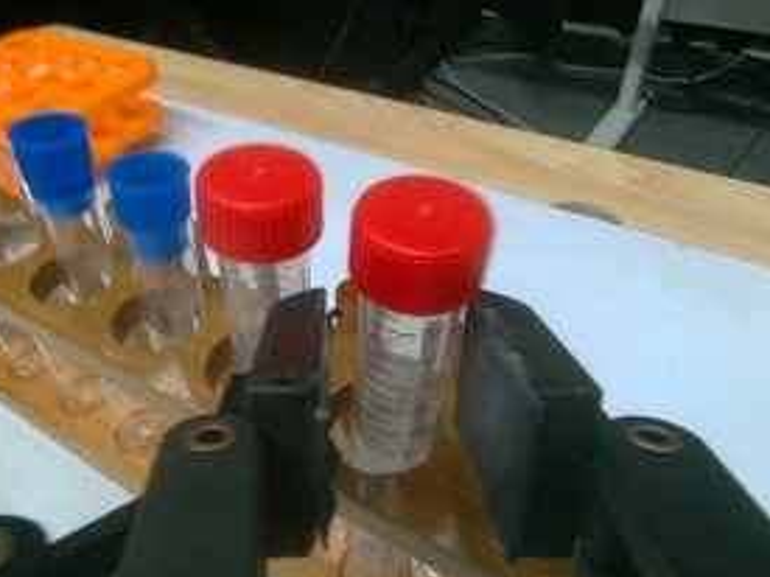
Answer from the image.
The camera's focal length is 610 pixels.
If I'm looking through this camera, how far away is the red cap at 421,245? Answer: It's 6.9 centimetres away.
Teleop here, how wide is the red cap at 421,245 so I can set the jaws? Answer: Around 1.6 centimetres, I'd say.
